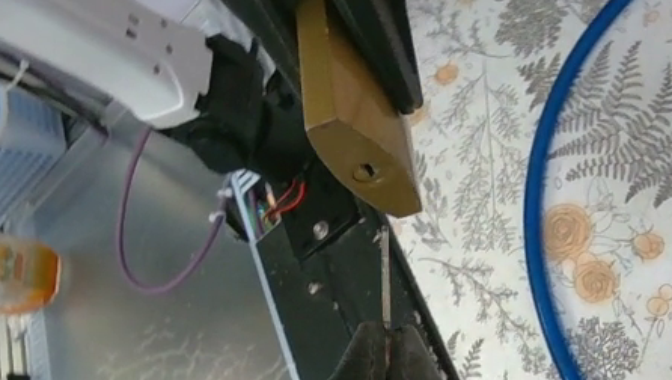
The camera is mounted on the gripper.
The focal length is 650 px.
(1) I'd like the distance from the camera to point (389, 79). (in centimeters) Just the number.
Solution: 18
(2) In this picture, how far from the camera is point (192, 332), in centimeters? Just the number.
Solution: 63
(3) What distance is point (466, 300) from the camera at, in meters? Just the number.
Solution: 0.46
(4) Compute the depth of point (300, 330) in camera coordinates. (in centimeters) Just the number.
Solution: 54
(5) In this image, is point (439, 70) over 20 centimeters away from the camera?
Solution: Yes
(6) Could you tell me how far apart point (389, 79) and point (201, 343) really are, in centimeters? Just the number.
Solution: 50
